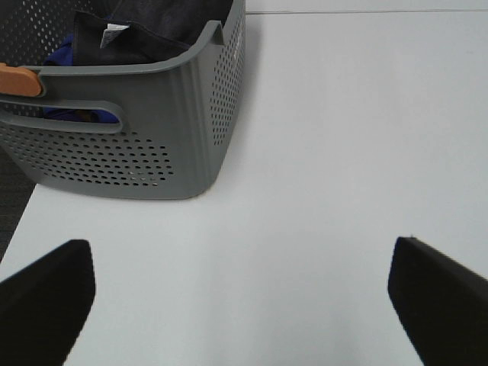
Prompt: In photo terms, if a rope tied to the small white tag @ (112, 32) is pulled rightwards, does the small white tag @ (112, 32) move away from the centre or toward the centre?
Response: toward the centre

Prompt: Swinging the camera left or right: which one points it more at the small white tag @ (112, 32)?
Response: left

